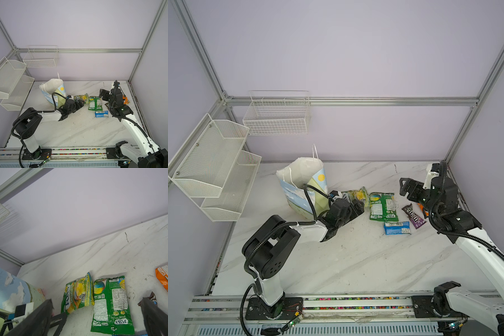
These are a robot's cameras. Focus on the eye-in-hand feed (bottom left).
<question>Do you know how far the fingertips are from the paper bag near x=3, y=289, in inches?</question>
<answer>12.6 in</answer>
